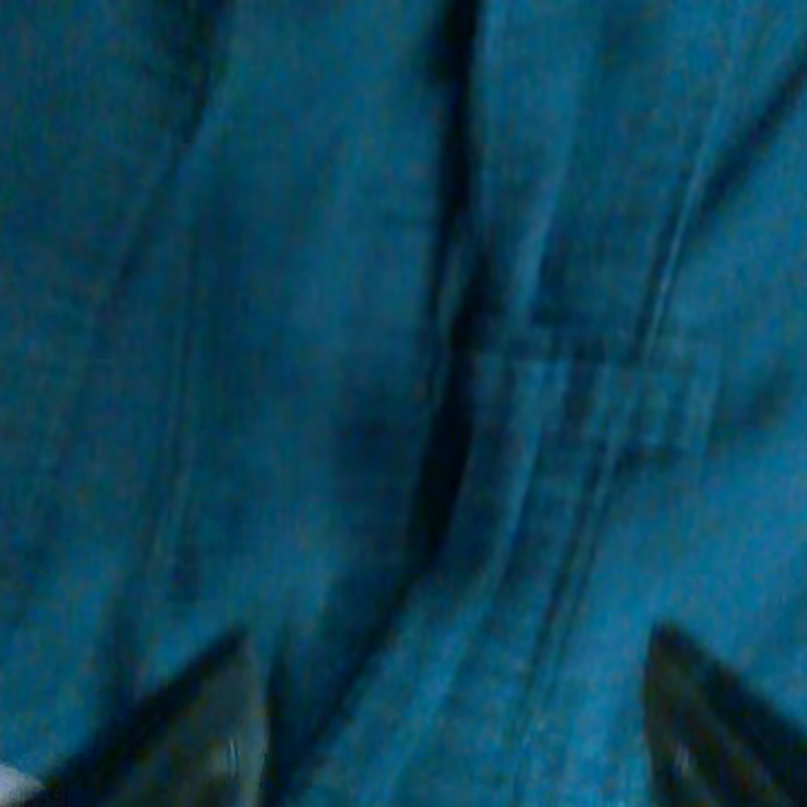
Question: How far ahead of the fingertips, in the direction they point, is the navy cloth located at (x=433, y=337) in millimeters?
Answer: 50

Question: Shift the hand to face the navy cloth: how much over and up or down in millimeters? Use signs: + is right and down.
Answer: [-3, -26]

